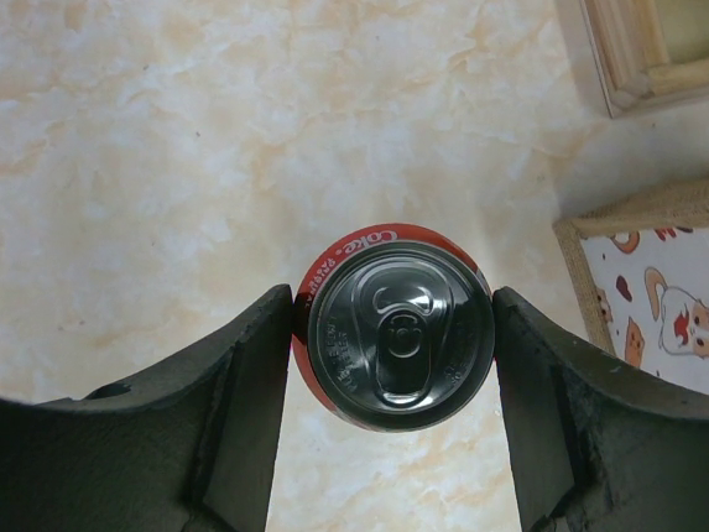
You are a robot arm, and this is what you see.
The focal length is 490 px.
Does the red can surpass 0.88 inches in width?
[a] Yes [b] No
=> [a] Yes
